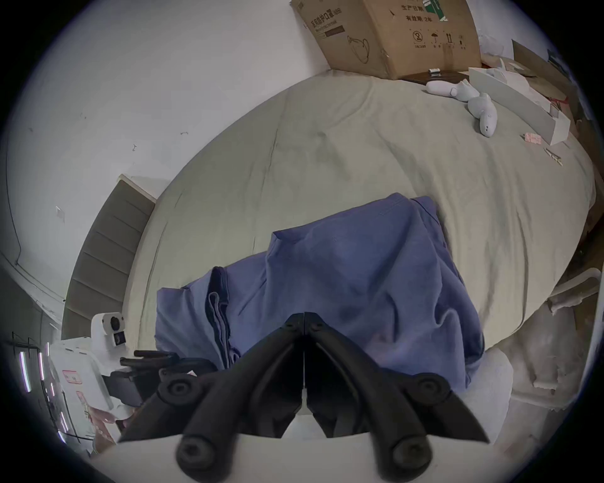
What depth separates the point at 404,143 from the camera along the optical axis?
216 millimetres

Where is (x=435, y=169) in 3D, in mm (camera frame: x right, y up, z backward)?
(172, 94, -176)

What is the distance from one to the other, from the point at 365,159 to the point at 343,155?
40mm

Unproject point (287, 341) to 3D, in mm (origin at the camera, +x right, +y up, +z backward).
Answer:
(-7, -46, -76)

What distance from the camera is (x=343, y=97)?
1.235ft

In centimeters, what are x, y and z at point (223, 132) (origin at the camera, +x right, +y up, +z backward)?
(-44.9, 62.6, -83.5)

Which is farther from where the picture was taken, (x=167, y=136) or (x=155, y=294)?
(x=167, y=136)

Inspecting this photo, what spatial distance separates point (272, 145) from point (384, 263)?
1.258 feet

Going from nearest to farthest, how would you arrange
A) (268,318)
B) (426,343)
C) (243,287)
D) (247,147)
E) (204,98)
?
(426,343), (268,318), (243,287), (247,147), (204,98)

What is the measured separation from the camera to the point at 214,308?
0.731 ft

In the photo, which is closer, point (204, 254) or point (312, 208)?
point (312, 208)

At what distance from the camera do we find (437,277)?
0.11 m

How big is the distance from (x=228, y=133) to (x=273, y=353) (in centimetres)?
95.9

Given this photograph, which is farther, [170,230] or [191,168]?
[191,168]

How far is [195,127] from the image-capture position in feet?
2.62

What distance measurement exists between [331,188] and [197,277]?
0.28 m

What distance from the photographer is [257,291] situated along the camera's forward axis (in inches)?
8.08

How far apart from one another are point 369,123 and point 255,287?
1.108 feet

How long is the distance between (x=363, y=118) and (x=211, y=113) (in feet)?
3.07

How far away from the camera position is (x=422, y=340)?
10.2 cm

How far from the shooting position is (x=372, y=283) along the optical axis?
133mm

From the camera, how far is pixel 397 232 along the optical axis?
0.13 metres

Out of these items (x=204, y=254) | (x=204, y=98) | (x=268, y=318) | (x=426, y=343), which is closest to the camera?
(x=426, y=343)
